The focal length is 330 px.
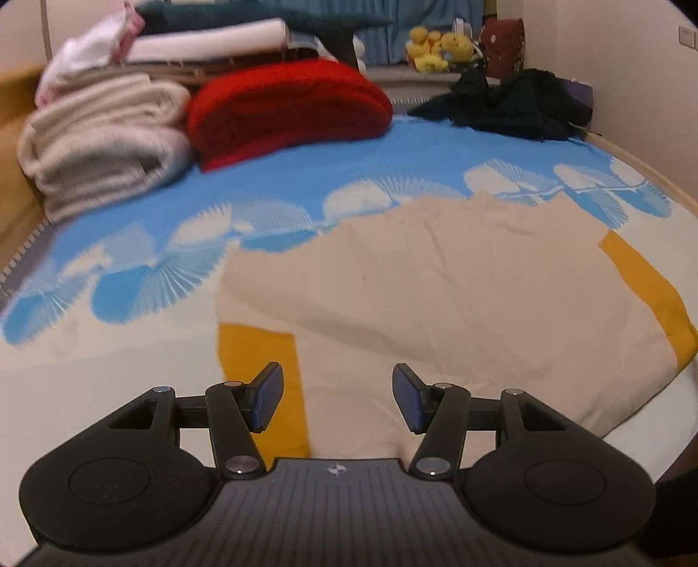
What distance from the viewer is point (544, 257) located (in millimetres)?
306

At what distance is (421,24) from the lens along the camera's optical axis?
1583mm

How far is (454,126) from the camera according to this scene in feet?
3.203

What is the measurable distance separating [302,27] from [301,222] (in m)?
0.756

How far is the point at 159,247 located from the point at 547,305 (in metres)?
0.620

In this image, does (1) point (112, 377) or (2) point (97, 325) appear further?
(2) point (97, 325)

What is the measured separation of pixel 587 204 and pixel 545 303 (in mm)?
502

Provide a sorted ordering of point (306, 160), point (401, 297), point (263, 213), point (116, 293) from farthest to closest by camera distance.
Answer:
point (306, 160), point (263, 213), point (116, 293), point (401, 297)

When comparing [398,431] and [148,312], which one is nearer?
[398,431]

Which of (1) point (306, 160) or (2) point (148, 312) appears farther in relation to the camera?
(1) point (306, 160)

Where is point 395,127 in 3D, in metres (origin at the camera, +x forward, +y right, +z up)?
(0.946, 0.175, 0.530)

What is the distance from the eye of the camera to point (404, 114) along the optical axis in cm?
108.3

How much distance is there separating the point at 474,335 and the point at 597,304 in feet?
0.486

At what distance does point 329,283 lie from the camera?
34.0 centimetres

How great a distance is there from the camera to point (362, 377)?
10.54 inches

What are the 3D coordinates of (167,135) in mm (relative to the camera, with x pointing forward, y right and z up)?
(712, -466, 421)

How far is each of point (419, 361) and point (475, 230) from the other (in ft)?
0.587

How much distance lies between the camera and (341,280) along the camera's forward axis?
13.36 inches

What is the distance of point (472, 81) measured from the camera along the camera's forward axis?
3.345 feet

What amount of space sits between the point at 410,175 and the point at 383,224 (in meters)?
0.350

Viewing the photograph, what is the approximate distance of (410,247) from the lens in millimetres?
356

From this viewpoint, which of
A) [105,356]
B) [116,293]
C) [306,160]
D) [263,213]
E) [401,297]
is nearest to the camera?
[401,297]

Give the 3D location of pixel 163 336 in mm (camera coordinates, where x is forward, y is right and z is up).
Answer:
(383, -234, -58)
